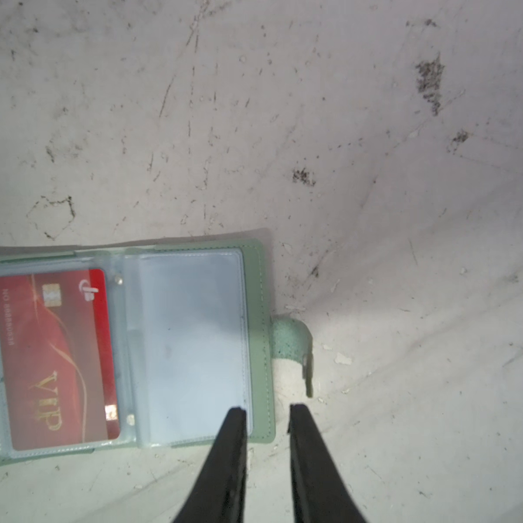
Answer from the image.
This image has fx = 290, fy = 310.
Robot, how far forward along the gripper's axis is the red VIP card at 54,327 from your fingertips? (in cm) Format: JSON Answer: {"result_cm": 6.1}
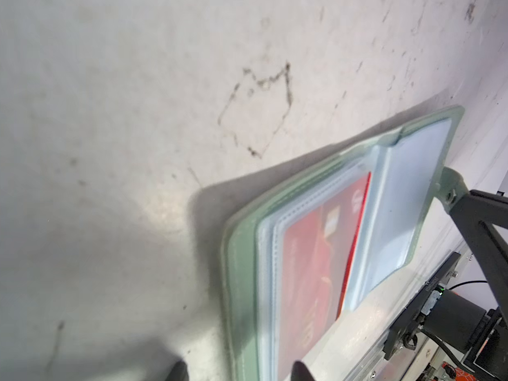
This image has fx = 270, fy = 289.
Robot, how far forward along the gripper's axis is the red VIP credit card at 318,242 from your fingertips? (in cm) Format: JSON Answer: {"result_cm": 3.0}
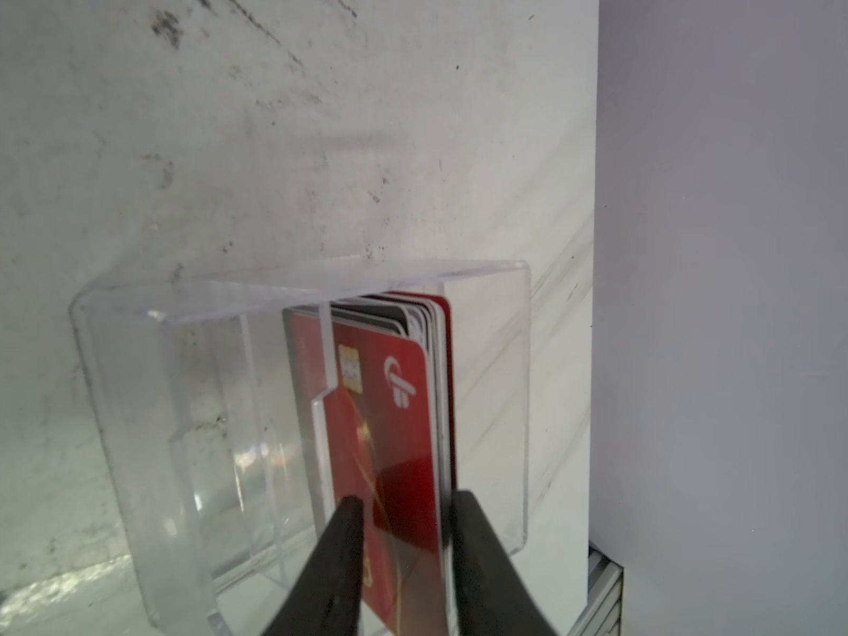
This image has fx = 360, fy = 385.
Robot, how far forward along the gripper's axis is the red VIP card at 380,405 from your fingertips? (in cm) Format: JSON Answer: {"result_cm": 0.7}
